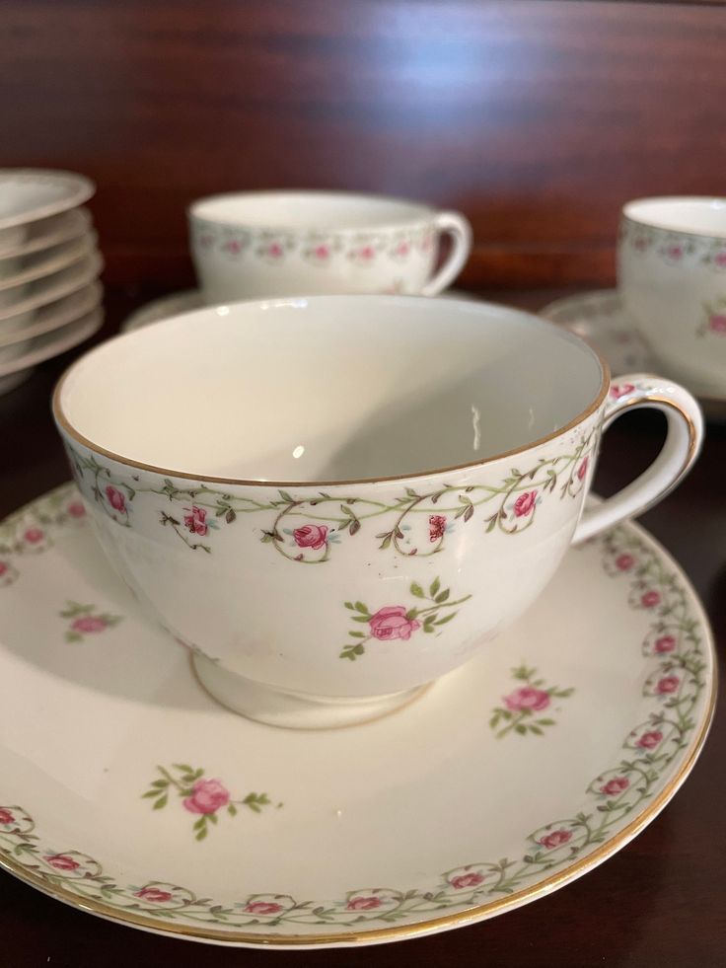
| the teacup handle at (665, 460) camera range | 9.1 inches. |
